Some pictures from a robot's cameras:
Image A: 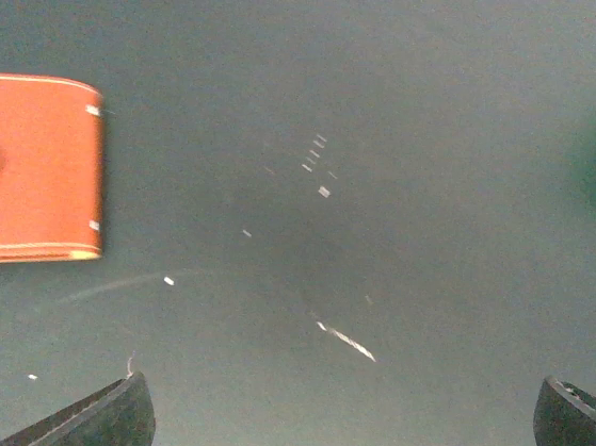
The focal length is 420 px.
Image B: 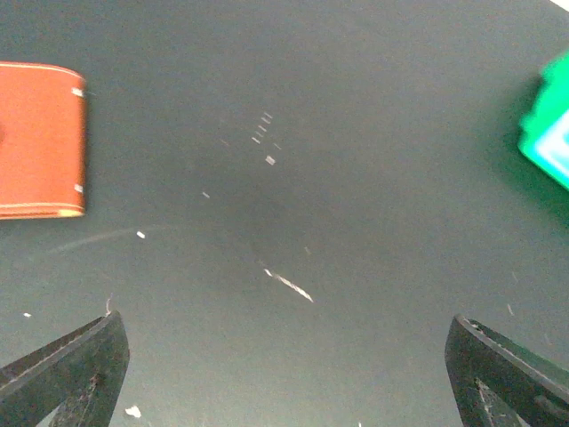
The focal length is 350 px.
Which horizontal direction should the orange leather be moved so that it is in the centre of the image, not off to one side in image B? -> right
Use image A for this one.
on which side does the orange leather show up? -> left
